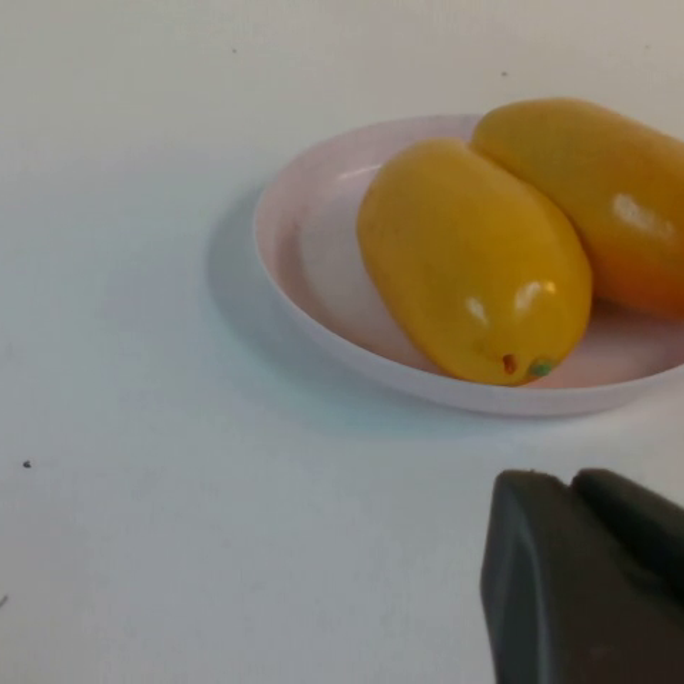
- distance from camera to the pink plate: 293 mm
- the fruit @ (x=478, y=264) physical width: 60 mm
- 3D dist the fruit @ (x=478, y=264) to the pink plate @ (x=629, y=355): 73 mm
